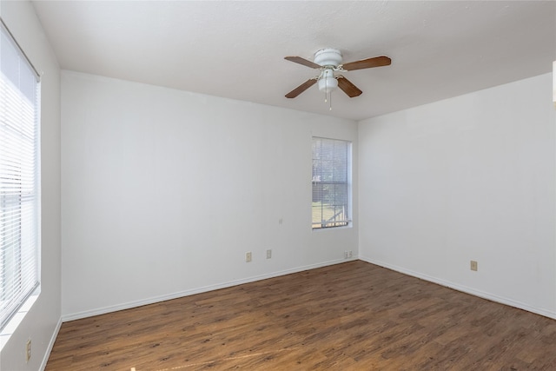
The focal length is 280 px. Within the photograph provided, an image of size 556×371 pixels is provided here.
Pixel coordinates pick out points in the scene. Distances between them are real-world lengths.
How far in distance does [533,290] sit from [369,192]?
2.40 m

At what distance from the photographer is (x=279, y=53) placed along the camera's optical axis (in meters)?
2.41

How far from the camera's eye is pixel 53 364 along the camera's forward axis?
6.89ft

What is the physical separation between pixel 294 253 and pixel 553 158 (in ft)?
10.4

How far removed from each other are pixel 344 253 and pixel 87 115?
4095 mm

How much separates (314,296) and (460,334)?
1456mm

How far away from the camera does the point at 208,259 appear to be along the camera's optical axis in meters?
3.57

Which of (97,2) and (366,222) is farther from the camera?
(366,222)

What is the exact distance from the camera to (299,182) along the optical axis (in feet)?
14.3

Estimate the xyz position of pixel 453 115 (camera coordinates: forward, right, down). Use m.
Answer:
(3.68, 2.27, -0.91)

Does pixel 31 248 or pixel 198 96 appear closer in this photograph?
pixel 31 248

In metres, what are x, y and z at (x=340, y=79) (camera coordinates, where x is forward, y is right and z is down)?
(2.53, 0.55, -0.94)

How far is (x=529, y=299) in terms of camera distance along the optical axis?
3004mm

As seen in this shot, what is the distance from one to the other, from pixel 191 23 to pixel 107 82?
153cm

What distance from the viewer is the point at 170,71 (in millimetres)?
2820

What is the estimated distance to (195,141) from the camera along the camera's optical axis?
3.48 meters

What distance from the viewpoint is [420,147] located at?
409cm

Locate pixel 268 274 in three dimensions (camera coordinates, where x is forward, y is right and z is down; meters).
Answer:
(4.05, -0.13, 1.28)

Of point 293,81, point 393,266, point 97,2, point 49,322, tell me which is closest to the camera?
point 97,2

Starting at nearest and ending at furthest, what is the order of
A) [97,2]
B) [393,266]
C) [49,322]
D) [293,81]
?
[97,2] < [49,322] < [293,81] < [393,266]

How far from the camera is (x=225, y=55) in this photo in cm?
246

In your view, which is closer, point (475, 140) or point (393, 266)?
point (475, 140)

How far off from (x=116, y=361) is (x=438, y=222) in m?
3.90
